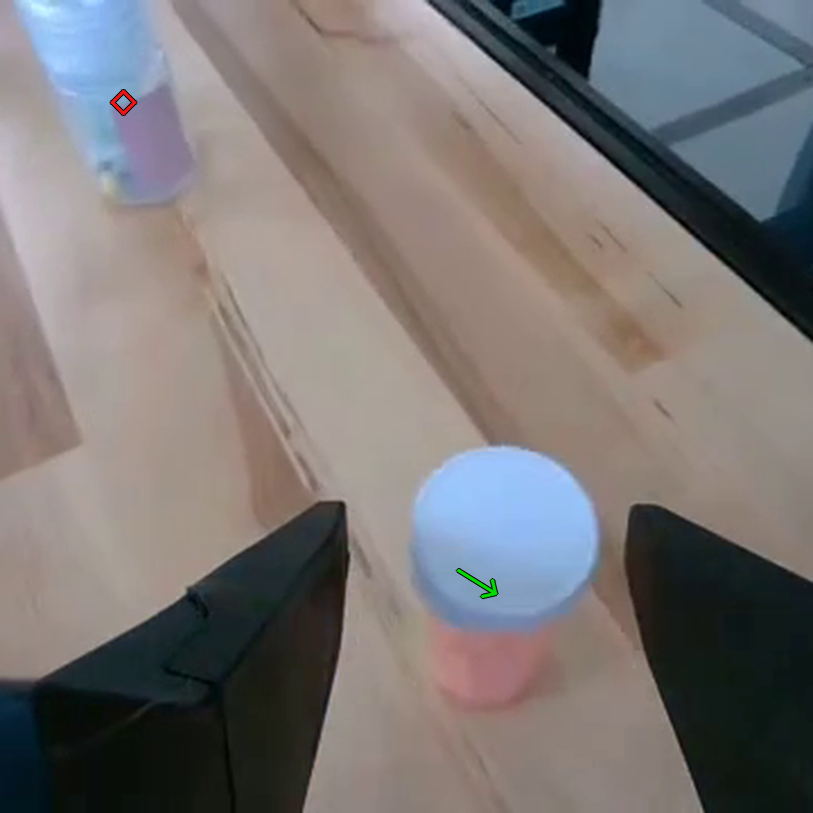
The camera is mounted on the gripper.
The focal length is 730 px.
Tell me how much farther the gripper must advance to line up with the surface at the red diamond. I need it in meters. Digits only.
0.123
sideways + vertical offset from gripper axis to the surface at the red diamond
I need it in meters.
0.097 to the left and 0.067 up
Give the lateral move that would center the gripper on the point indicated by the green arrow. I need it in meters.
0.002 to the left
